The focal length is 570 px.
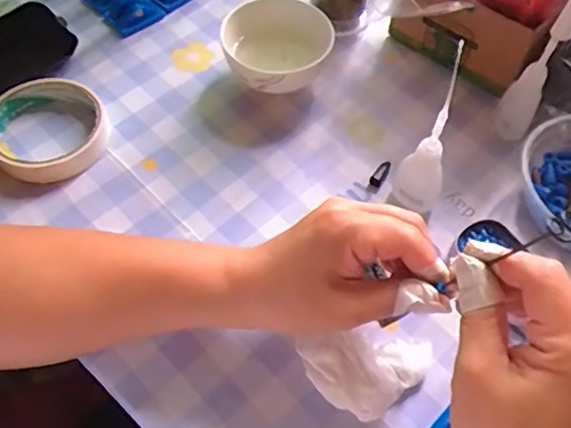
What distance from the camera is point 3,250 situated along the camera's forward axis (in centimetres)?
33.1

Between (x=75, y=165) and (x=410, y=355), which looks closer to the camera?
(x=410, y=355)

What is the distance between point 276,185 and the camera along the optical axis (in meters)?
0.429

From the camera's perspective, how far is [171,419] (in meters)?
0.341

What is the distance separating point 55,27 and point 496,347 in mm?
418

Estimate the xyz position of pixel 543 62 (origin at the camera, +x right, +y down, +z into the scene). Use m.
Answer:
(0.187, -0.109, 0.405)

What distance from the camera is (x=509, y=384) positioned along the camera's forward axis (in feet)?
0.774

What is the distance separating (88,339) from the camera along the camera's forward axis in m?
0.329

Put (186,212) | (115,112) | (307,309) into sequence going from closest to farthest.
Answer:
1. (307,309)
2. (186,212)
3. (115,112)

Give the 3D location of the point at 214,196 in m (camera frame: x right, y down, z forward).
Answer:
(-0.052, -0.013, 0.422)

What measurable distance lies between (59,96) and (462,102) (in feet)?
1.075

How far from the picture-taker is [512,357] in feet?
0.824

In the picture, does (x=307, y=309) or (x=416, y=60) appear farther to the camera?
(x=416, y=60)

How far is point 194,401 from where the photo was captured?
0.343m

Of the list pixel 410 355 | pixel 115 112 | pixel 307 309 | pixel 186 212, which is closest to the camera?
pixel 307 309

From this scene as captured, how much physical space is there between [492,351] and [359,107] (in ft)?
0.883

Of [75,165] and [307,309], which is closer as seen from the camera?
[307,309]

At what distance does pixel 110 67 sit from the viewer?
1.608 feet

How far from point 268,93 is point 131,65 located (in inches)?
4.84

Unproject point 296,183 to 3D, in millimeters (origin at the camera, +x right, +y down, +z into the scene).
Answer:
(9, -23, 431)

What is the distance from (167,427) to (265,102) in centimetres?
25.8

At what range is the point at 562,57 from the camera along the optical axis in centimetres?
40.6

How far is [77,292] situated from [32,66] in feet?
0.806
